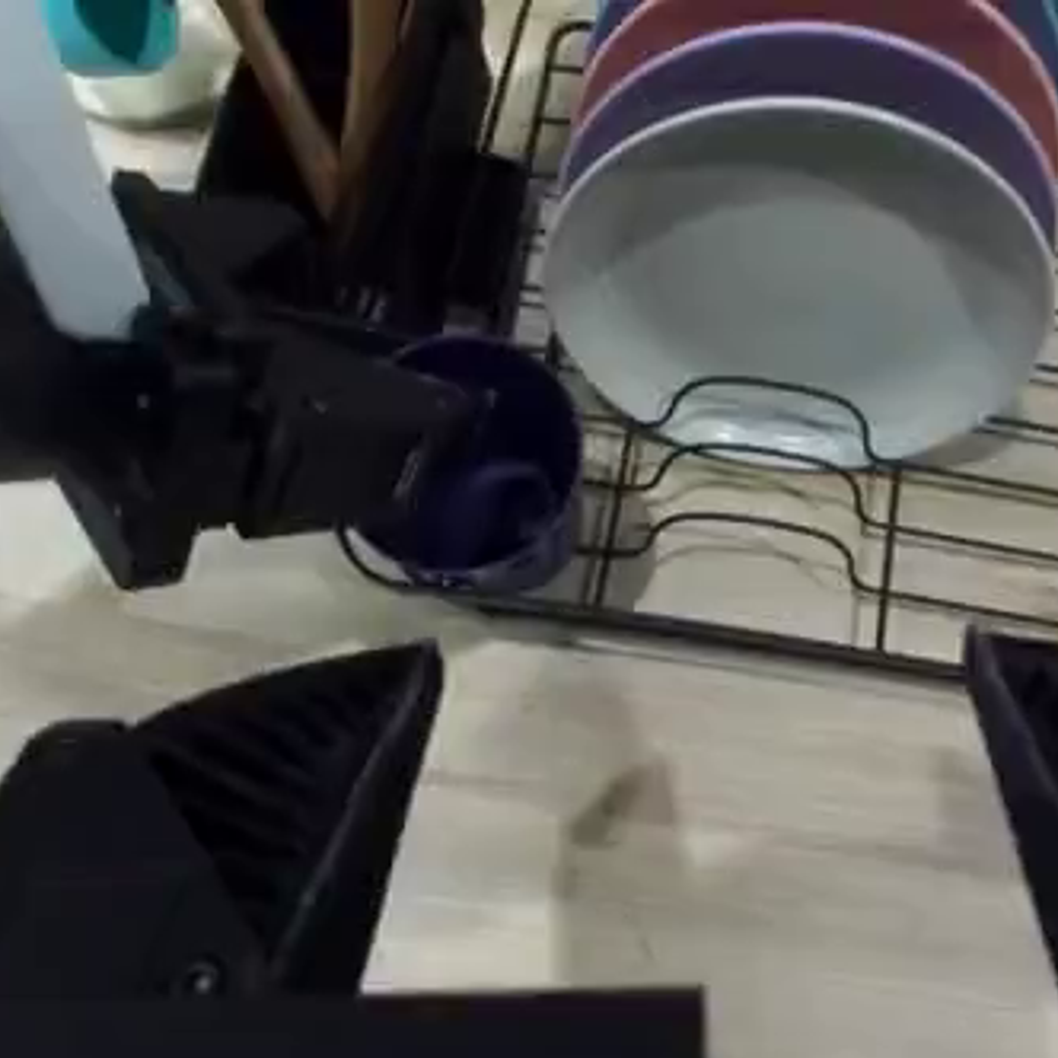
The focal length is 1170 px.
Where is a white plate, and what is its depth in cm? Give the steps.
Position in the image: (817, 269)
Endpoints: (551, 239), (1049, 315)
Span in pixels = √((1049 − 551)² + (315 − 239)²) = 504 px
True span ≈ 17.0 cm
Depth = focal length × true span ÷ span in pixels = 1170 × 17.0 ÷ 504 = 39.5 cm
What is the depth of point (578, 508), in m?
0.35
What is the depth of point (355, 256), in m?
0.37
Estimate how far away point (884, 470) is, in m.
0.48
